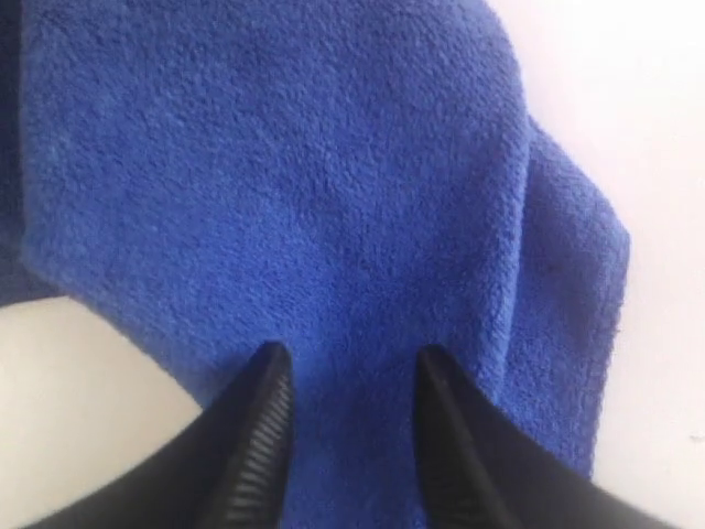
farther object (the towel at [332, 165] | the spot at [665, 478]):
The spot at [665, 478]
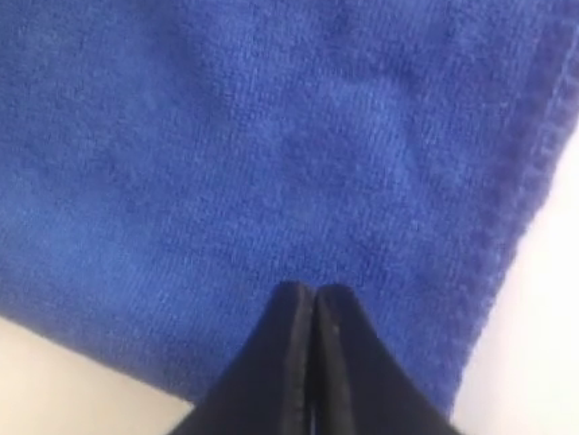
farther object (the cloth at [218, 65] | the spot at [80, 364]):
The spot at [80, 364]
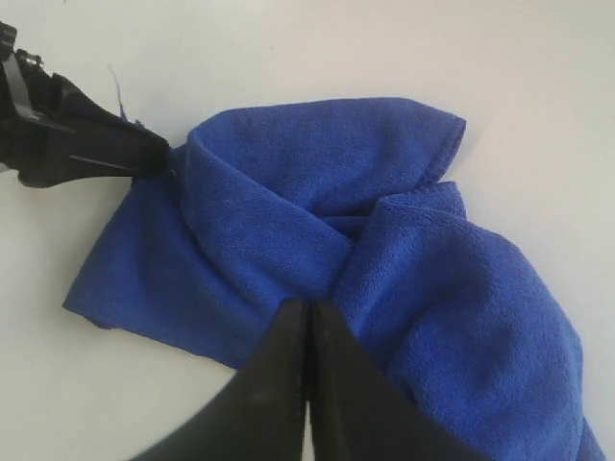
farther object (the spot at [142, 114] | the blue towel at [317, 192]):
The spot at [142, 114]
